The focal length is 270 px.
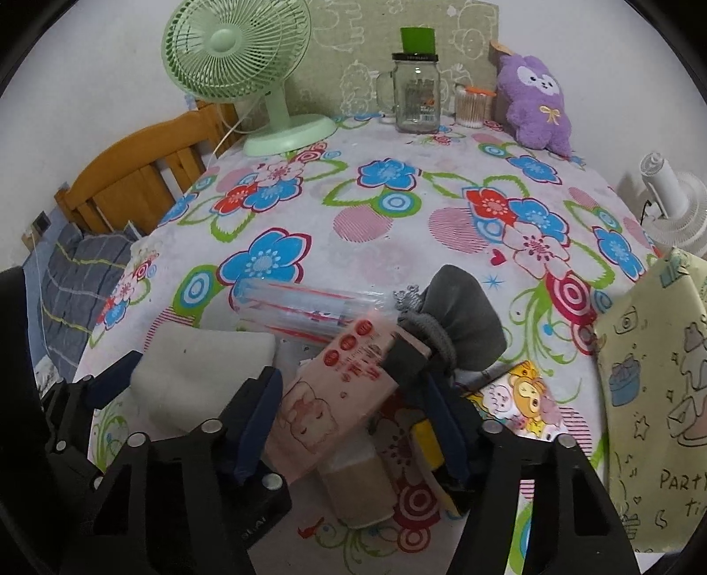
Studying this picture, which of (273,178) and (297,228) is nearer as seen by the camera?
(297,228)

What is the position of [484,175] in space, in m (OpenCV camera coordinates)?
(0.159, -0.152, 0.273)

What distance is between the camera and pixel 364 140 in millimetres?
363

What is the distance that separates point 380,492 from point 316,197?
266mm

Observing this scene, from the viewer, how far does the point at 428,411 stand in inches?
3.91

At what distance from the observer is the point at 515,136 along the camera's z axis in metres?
0.346

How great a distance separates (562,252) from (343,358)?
219 mm

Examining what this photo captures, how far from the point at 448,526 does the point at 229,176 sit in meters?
0.462

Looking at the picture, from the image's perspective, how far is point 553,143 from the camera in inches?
12.13

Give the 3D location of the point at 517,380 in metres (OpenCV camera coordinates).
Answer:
(0.082, 0.038, 0.112)

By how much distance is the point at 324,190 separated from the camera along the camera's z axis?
27.9 cm

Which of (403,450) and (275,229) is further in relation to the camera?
(275,229)

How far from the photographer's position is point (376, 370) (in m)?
0.116

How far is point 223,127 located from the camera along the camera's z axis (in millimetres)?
452

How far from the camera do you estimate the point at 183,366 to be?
0.137 meters

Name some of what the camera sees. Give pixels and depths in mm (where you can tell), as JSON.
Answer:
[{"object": "pink printed tissue pack", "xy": [336, 389], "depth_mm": 117}, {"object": "clear plastic tube pack", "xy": [305, 309]}]

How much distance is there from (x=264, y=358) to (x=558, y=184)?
39.3cm

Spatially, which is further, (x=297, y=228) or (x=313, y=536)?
(x=297, y=228)
